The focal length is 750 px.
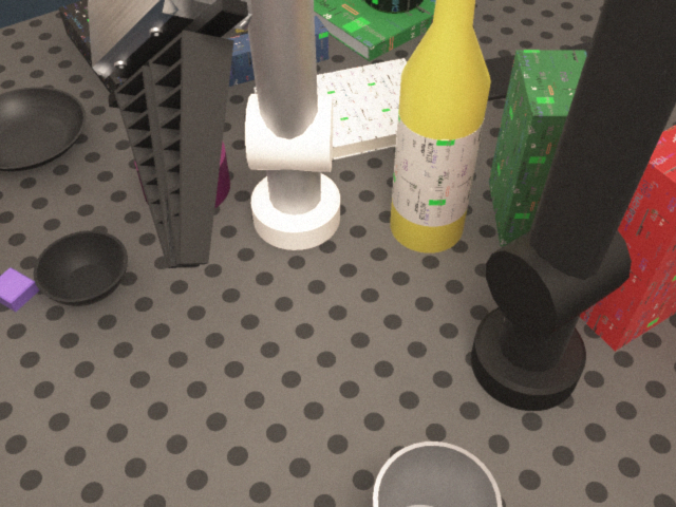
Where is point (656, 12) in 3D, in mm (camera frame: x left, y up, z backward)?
(-156, 118, -368)

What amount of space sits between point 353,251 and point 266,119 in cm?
17.4

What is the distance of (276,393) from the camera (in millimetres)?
656

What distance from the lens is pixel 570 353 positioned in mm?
640

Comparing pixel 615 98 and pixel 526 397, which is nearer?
pixel 615 98

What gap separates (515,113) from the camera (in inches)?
27.35

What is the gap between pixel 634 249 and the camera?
1.981 feet

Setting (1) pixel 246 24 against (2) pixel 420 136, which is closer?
(1) pixel 246 24

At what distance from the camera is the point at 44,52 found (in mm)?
981

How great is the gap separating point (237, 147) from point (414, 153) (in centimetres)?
26.9

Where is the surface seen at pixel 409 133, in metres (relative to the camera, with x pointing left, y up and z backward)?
(-0.062, 0.105, -0.656)

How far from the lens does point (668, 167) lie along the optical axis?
547mm

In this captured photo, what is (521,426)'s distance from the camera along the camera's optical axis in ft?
2.083

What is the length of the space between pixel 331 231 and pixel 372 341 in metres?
0.131

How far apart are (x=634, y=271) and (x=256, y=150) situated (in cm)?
33.8

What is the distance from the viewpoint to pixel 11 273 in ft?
2.370

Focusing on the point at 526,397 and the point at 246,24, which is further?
the point at 526,397
